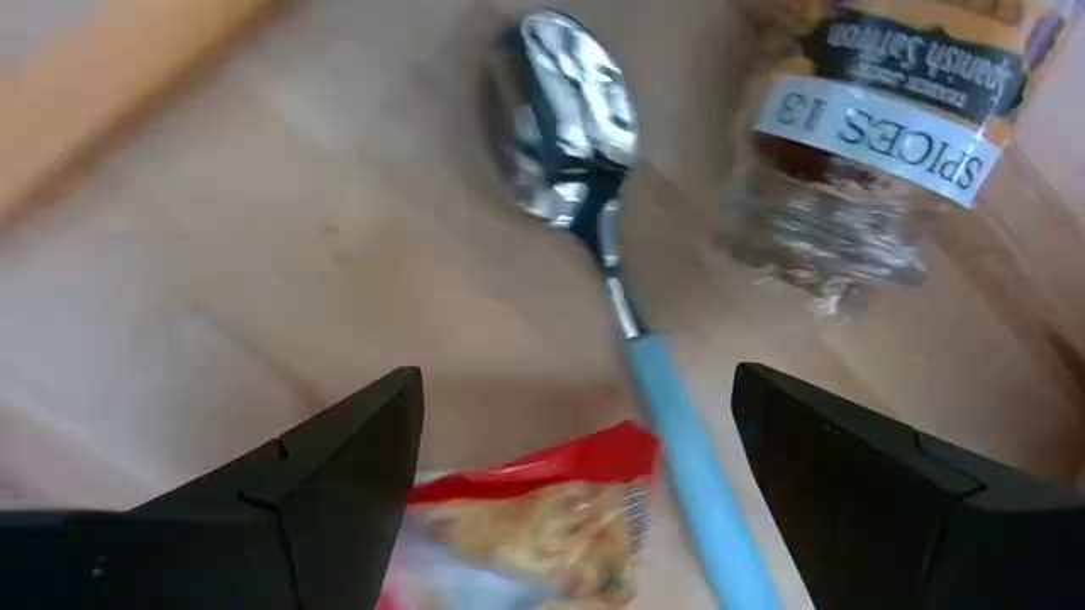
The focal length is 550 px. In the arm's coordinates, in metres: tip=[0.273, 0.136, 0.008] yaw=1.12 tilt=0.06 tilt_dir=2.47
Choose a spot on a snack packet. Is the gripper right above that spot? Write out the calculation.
Snack packet: pixel (543, 507)
Where the gripper would land: (584, 358)
Offset right in the picture ≈ -0.009 m
Offset up in the picture ≈ -0.024 m
Picture right, in the arm's axes = (cos(yaw), sin(yaw)) = (cos(1.12), sin(1.12)) = (0.436, 0.900)
Picture up, in the arm's axes = (-sin(yaw), cos(yaw)) = (-0.900, 0.436)
Move = offset right × picture right + offset up × picture up = -0.009 × (0.436, 0.900) + (-0.024) × (-0.900, 0.436) = (0.018, -0.019) m
Goal = tip + move = (0.273, 0.136) + (0.018, -0.019) = (0.291, 0.117) m
Length of the move = √(0.018² + (-0.019)²) = 0.026 m
Lined up (within 0.02 m)? 0.026 ≥ 0.02, so no
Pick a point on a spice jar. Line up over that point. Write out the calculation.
Spice jar: pixel (865, 126)
Where the gripper would land: (584, 358)
Offset right in the picture ≈ 0.037 m
Offset up in the picture ≈ 0.051 m
Picture right, in the arm's axes = (cos(yaw), sin(yaw)) = (cos(1.12), sin(1.12)) = (0.436, 0.900)
Picture up, in the arm's axes = (-sin(yaw), cos(yaw)) = (-0.900, 0.436)
Move = offset right × picture right + offset up × picture up = 0.037 × (0.436, 0.900) + 0.051 × (-0.900, 0.436) = (-0.030, 0.056) m
Goal = tip + move = (0.273, 0.136) + (-0.030, 0.056) = (0.243, 0.192) m
Length of the move = √((-0.030)² + 0.056²) = 0.064 m
Lined up to begin with (within 0.02 m)? 0.064 ≥ 0.02, so no
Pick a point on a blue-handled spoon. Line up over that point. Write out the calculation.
Blue-handled spoon: pixel (592, 187)
Where the gripper would land: (584, 358)
Offset right in the picture ≈ 0.000 m
Offset up in the picture ≈ 0.039 m
Picture right, in the arm's axes = (cos(yaw), sin(yaw)) = (cos(1.12), sin(1.12)) = (0.436, 0.900)
Picture up, in the arm's axes = (-sin(yaw), cos(yaw)) = (-0.900, 0.436)
Move = offset right × picture right + offset up × picture up = 0.000 × (0.436, 0.900) + 0.039 × (-0.900, 0.436) = (-0.035, 0.017) m
Goal = tip + move = (0.273, 0.136) + (-0.035, 0.017) = (0.238, 0.153) m
Length of the move = √((-0.035)² + 0.017²) = 0.039 m
Lined up to begin with (within 0.02 m)? 0.039 ≥ 0.02, so no
